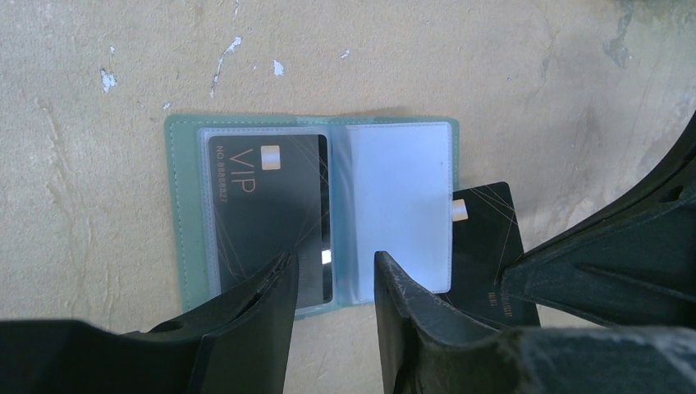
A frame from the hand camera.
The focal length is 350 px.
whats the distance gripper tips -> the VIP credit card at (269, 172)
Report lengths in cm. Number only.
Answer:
5.0
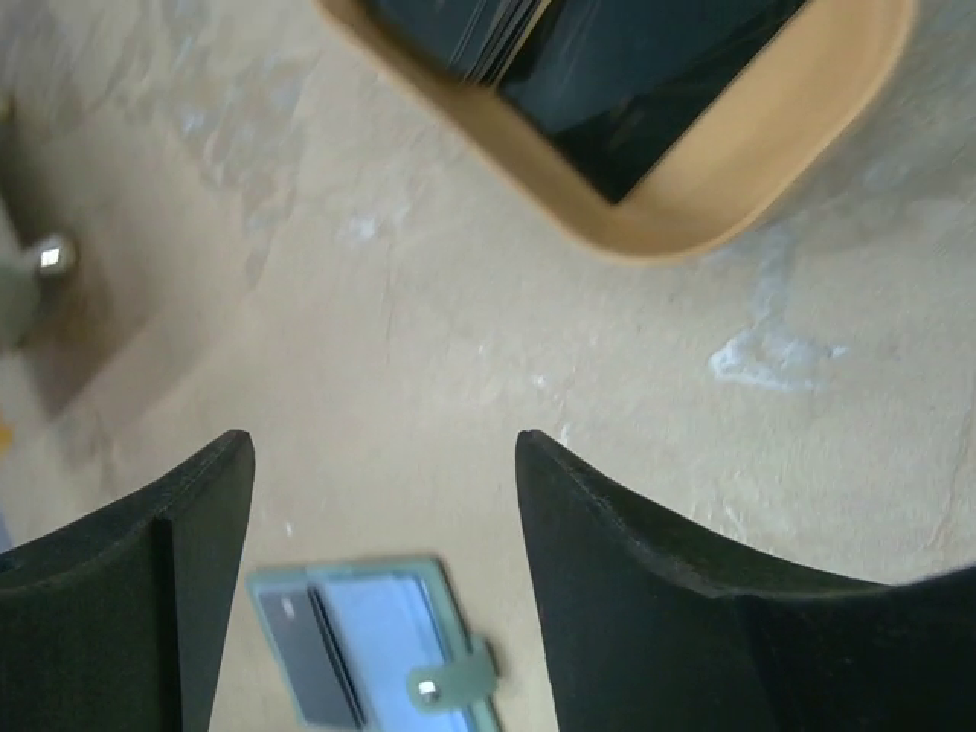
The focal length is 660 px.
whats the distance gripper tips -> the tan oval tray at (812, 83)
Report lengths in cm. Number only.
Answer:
15.4
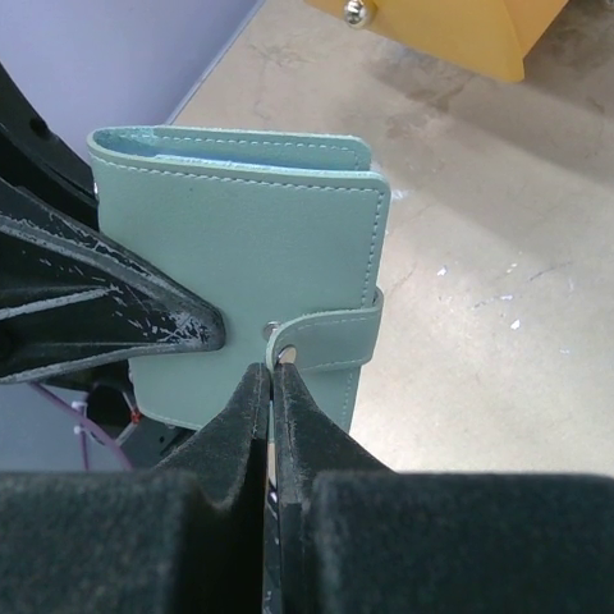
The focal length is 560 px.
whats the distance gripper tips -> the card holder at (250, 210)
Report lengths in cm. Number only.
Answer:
4.3
